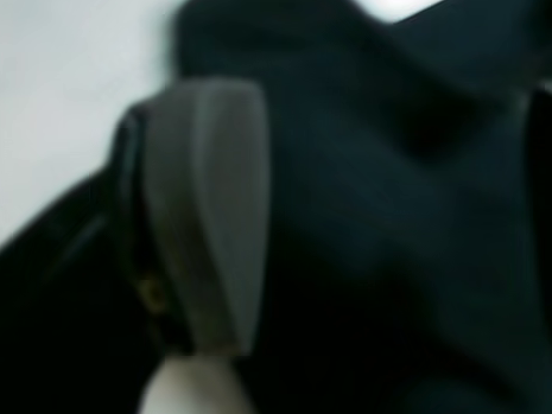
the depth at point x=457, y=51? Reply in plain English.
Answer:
From where the picture was taken, point x=457, y=51 is about 0.220 meters away.
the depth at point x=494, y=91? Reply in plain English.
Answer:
From where the picture was taken, point x=494, y=91 is about 0.216 meters away.
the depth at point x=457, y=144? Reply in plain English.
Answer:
From where the picture was taken, point x=457, y=144 is about 0.213 meters away.
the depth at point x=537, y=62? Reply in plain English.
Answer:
From where the picture was taken, point x=537, y=62 is about 0.220 meters away.
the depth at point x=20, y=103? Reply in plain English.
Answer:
From where the picture was taken, point x=20, y=103 is about 0.222 meters away.
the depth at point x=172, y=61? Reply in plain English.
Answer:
From where the picture was taken, point x=172, y=61 is about 0.223 meters away.
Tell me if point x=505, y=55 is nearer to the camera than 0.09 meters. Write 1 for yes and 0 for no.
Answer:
0
